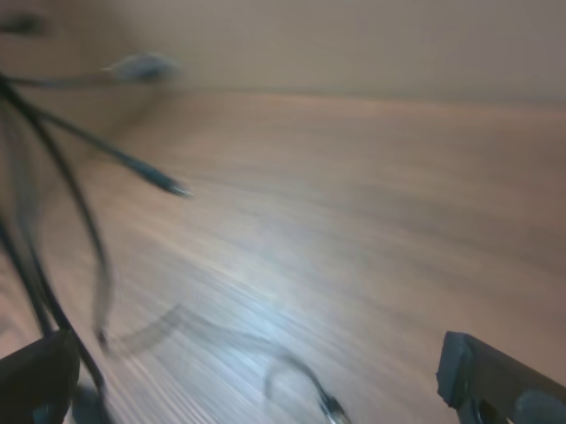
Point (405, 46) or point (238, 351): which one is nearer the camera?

Of point (405, 46) and point (238, 351), the shallower in depth is point (238, 351).

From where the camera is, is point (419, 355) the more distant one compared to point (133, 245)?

No

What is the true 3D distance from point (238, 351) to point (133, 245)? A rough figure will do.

The segment joining point (238, 351) and point (133, 245) has a length of 11 in.

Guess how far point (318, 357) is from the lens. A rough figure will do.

Measured from the camera, point (318, 357) is 15 in away.

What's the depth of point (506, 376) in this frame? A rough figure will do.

The estimated depth of point (506, 376) from the camera is 3 in.

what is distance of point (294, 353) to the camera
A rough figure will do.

Point (294, 353) appears at a camera distance of 15 in.

